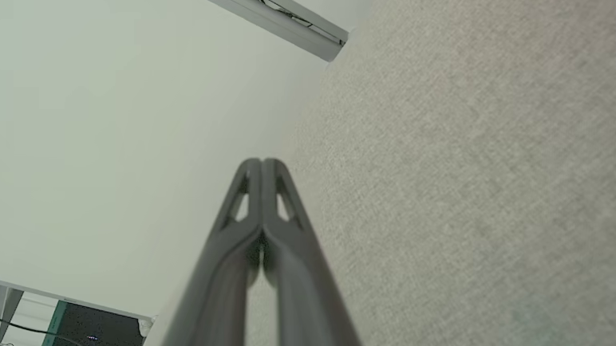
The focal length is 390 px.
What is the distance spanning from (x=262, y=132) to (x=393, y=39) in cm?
52.2

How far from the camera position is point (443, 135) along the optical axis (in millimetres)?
216

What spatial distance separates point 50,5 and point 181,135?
1.062 ft

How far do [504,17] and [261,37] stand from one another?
0.519 metres

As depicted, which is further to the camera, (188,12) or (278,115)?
(278,115)

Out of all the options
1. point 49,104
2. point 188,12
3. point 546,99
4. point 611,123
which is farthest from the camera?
point 49,104

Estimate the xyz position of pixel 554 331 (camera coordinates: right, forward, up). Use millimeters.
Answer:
(85, 146, -55)

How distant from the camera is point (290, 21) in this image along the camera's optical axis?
26.06 inches

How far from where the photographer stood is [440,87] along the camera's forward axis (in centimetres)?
23.3

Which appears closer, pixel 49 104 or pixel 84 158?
pixel 49 104

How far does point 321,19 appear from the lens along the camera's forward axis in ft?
2.179

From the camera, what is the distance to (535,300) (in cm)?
15.3

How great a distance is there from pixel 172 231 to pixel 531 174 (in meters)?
0.925

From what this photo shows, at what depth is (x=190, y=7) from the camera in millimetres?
619

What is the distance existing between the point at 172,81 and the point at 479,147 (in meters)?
0.629

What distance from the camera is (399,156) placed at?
24.1 cm

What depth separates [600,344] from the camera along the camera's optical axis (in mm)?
134

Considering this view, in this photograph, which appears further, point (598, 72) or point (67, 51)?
point (67, 51)

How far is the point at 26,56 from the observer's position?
2.087 feet

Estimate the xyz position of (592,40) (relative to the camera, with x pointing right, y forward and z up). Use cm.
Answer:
(11.6, 16.6, 5.4)

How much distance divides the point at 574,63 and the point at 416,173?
0.286 feet

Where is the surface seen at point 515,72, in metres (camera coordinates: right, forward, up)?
(0.098, 0.192, 0.048)

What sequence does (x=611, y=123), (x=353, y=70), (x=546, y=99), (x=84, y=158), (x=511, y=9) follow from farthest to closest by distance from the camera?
(x=84, y=158)
(x=353, y=70)
(x=511, y=9)
(x=546, y=99)
(x=611, y=123)
